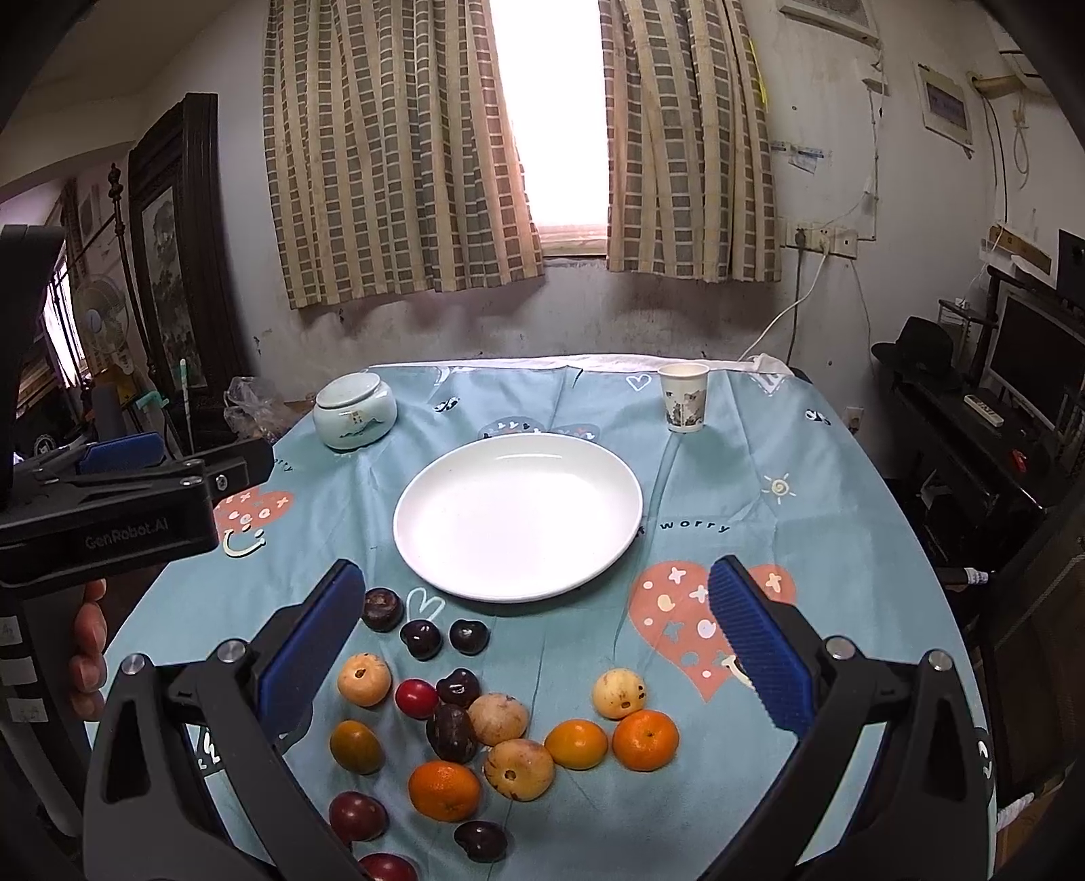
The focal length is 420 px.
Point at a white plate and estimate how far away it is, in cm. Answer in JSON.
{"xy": [517, 516], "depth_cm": 44.2}
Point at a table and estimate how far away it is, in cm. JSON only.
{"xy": [814, 487], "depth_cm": 40.2}
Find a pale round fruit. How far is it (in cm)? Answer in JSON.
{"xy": [619, 693], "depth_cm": 24.3}
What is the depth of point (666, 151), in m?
0.766
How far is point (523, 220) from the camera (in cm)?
101.3
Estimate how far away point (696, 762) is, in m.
0.210
